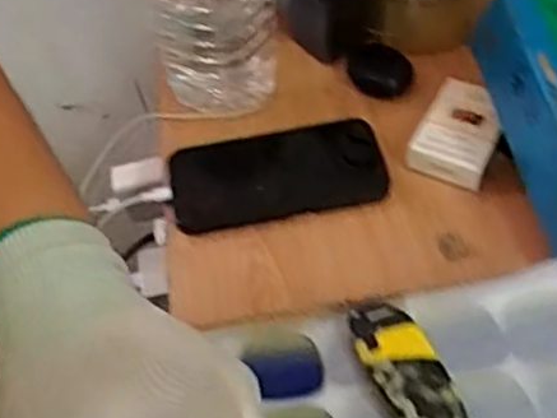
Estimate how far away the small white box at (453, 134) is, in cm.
62.5
